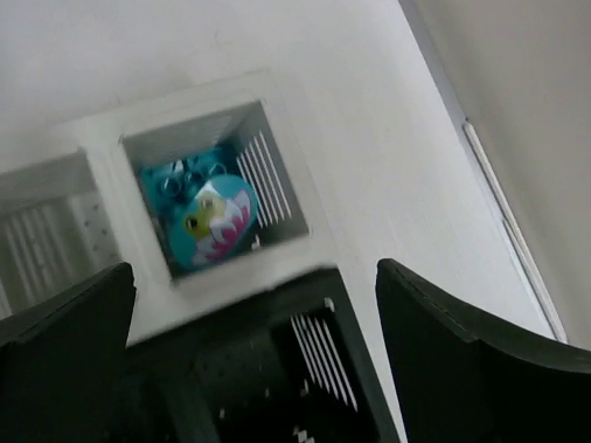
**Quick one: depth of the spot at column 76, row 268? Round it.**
The depth is 0.30 m.

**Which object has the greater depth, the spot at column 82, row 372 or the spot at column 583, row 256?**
It's the spot at column 583, row 256.

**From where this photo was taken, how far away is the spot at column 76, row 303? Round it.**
Roughly 0.10 m.

